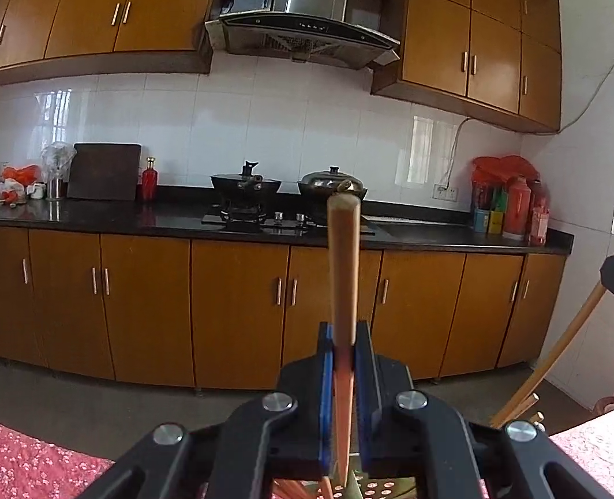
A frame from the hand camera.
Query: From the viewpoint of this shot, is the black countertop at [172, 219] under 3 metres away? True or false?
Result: true
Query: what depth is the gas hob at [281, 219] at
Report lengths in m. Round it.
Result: approx. 1.5 metres
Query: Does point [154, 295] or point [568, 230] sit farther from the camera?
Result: point [568, 230]
